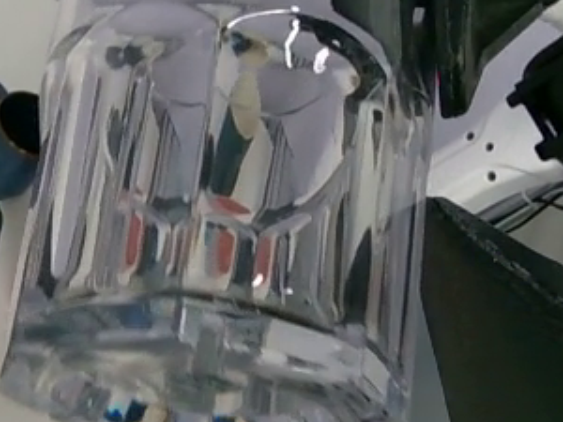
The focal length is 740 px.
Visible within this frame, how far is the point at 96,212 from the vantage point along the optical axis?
0.108 m

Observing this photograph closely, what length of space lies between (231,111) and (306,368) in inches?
1.52

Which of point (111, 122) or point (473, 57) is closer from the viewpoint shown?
point (111, 122)

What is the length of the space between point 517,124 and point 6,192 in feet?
1.302

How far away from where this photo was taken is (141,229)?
0.105 m

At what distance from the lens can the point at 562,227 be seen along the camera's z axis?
0.997 meters

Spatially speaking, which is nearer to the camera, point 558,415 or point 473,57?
point 558,415

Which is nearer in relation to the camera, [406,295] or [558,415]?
[558,415]

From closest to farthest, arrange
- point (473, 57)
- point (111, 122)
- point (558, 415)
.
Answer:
point (558, 415)
point (111, 122)
point (473, 57)

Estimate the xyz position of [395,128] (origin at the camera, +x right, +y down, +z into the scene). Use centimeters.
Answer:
(1.9, -1.4, 12.4)

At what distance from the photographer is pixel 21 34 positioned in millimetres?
715

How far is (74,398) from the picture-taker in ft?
0.384

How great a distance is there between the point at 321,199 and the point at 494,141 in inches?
18.43

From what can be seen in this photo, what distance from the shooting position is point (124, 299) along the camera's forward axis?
0.101 m

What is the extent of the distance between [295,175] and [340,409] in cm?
3.7

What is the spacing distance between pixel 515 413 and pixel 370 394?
0.067 feet

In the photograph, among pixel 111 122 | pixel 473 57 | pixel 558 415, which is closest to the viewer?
pixel 558 415

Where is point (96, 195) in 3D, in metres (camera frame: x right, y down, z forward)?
(-0.028, -0.002, 0.109)

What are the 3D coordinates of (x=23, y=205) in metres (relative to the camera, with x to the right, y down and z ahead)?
(-0.219, -0.005, 0.613)

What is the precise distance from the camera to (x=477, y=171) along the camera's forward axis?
0.558 metres

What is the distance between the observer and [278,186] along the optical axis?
0.109 meters

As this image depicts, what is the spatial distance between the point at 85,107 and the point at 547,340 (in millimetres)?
75

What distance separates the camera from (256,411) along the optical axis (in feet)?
0.384
